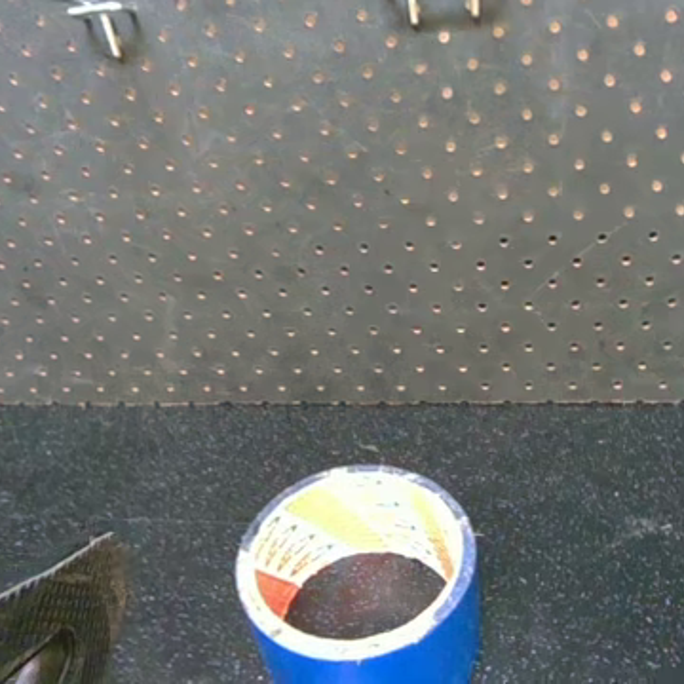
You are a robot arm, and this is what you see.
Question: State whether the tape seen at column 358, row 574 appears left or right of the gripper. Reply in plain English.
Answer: Relative to my fingers, the tape seen at column 358, row 574 is on my left.

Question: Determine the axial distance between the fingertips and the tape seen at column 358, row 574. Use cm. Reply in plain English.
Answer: The forward distance from the fingertips along the approach axis to the tape seen at column 358, row 574 is 12.5 centimetres.

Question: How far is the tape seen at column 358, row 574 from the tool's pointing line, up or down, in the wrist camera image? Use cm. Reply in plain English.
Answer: The gripper's vertical error to the tape seen at column 358, row 574, expressed in its own frame, is 15.0 centimetres down.

